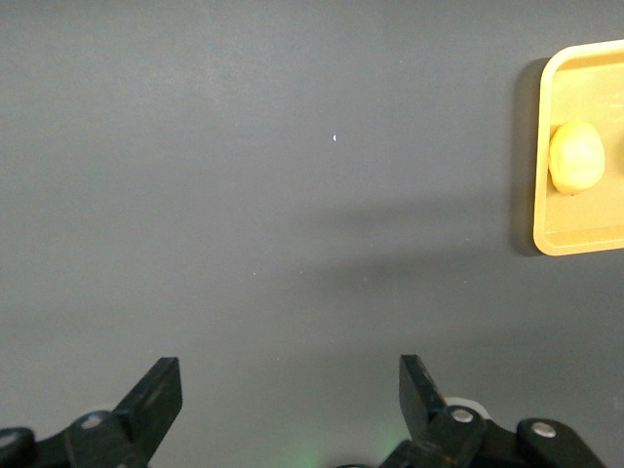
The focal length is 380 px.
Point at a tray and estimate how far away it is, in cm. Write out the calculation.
Pixel: (581, 88)
Edges: (578, 46), (578, 253)
Apparent size = 253 − 46 = 207 px
Real size ≈ 26.2 cm
Distance from the camera = focal length × real size ÷ apparent size = 380 × 26.2 ÷ 207 = 48.1 cm
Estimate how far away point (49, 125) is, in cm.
48.4
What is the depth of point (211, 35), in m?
0.46
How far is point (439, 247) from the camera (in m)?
0.54
